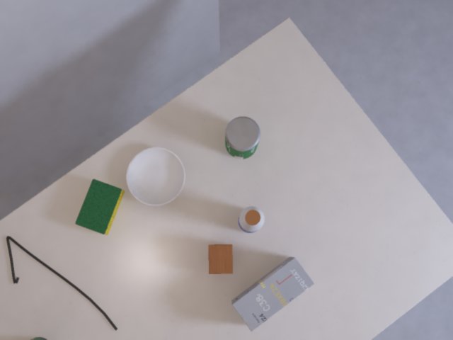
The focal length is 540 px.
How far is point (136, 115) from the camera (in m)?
2.162
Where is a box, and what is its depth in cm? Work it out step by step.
Pixel: (272, 292)
Edge pixels: (240, 316), (303, 269)
Size in the image = √((303 − 240)² + (316 − 269)²) = 79 px
Physical size ≈ 15.8 cm
Depth = focal length × physical size / size in the image = 540 × 15.8 / 79 = 108.0 cm
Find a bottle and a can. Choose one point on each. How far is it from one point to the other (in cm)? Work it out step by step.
Bottle: at (250, 219), depth ≈ 104.2 cm
Can: at (242, 137), depth ≈ 111.5 cm
Difference in the image plane ≈ 16.4 cm
Depth difference = 111.5 − 104.2 = 7.3 cm
Straight-line distance = √(difference in the image plane² + depth difference²) = √(16.4² + 7.3²) = 18.0 cm
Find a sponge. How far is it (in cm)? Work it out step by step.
Pixel: (100, 207)
Edge pixels: (91, 230), (108, 184)
Size in the image = √((108 − 91)² + (230 − 184)²) = 49 px
Physical size ≈ 10.5 cm
Depth = focal length × physical size / size in the image = 540 × 10.5 / 49 = 115.7 cm
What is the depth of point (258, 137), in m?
1.117
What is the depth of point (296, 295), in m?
1.084
